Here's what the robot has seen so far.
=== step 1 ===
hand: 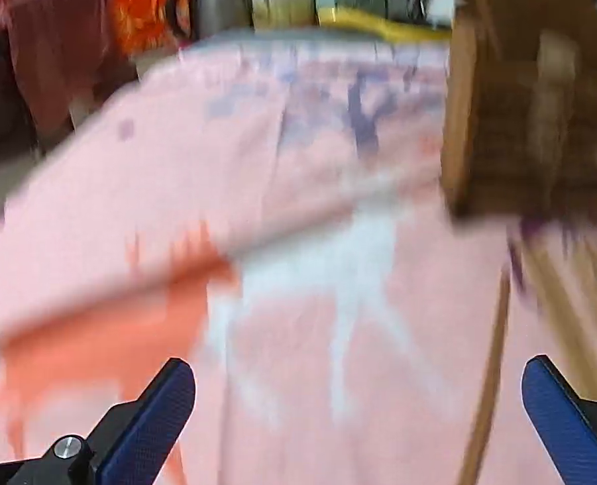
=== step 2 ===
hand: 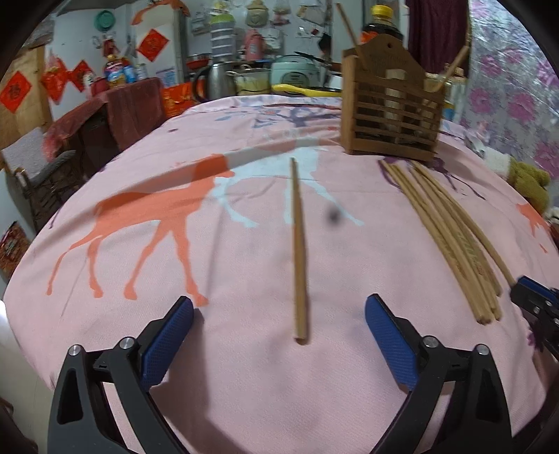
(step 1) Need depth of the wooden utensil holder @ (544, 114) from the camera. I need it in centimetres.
about 21.8 cm
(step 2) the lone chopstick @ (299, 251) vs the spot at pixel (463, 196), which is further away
the spot at pixel (463, 196)
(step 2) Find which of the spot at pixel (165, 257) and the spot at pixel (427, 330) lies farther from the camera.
the spot at pixel (165, 257)
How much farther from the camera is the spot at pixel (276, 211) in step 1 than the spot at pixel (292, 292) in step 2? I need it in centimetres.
17.0 cm
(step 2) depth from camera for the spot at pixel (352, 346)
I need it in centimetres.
about 9.6 cm
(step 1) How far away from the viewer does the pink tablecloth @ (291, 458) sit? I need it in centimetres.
about 16.3 cm
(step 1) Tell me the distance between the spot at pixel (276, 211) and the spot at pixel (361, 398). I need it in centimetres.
about 15.2 cm
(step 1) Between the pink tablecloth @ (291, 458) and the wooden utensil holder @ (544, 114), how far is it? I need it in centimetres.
about 24.7 cm
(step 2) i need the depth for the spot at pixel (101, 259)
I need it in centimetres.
about 13.4 cm
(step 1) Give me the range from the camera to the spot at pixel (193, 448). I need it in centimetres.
about 16.8 cm
